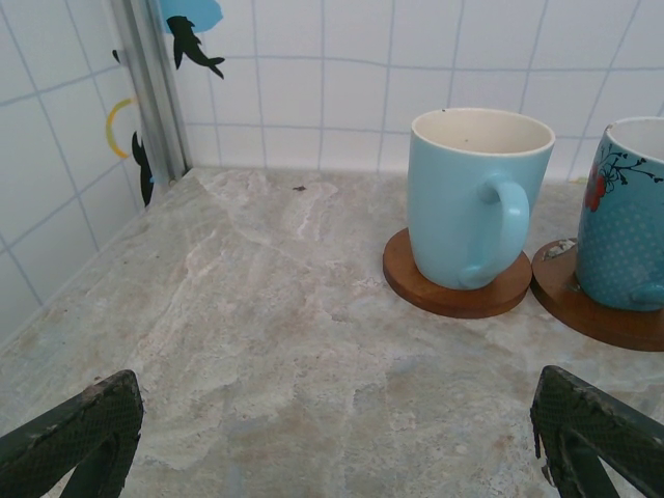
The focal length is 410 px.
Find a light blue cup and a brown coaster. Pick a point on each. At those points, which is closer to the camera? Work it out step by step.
Light blue cup: at (478, 160), depth ≈ 21.2 cm
Brown coaster: at (637, 331), depth ≈ 24.8 cm
Comparison: 21.2 < 24.8
Closer: light blue cup
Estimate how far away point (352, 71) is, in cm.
44.8
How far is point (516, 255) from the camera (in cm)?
20.8
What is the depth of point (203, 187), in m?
0.448
